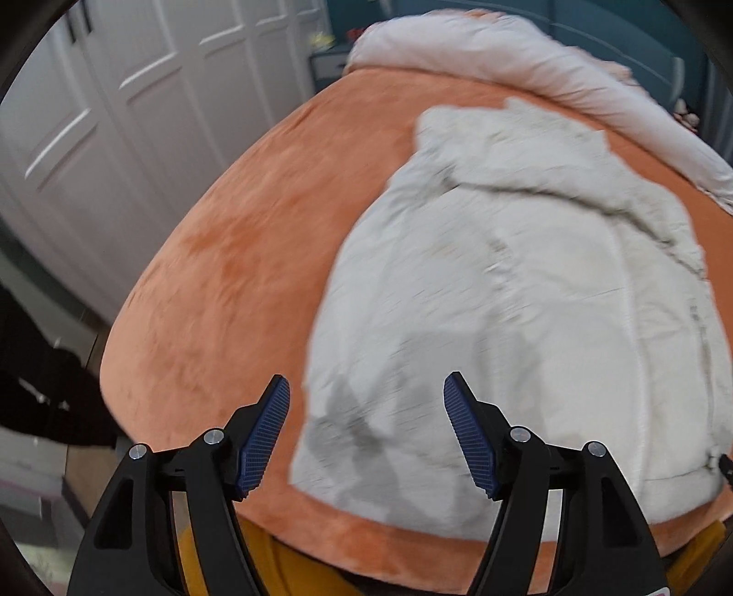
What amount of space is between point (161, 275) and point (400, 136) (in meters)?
0.423

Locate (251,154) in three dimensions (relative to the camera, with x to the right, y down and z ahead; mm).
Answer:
(-209, -276, 424)

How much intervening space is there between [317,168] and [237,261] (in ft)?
0.606

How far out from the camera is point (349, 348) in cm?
19.5

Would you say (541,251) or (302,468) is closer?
(302,468)

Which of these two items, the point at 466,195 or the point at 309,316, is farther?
the point at 466,195

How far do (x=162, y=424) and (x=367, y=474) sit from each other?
0.202m

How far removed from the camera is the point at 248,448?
0.230ft

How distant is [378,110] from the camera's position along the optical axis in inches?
18.87

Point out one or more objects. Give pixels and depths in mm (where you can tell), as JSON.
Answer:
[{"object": "large cream padded coat", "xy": [527, 298], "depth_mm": 204}, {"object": "pale duvet", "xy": [527, 64]}]

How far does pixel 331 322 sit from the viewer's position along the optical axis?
21.0 centimetres

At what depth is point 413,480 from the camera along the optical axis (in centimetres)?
15.4

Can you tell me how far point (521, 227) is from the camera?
0.259 m

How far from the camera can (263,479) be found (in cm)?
18.1

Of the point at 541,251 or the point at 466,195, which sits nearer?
the point at 541,251

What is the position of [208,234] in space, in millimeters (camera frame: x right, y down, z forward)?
(-210, -97, 322)

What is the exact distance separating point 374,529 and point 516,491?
16.0 centimetres

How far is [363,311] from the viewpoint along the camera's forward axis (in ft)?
0.694
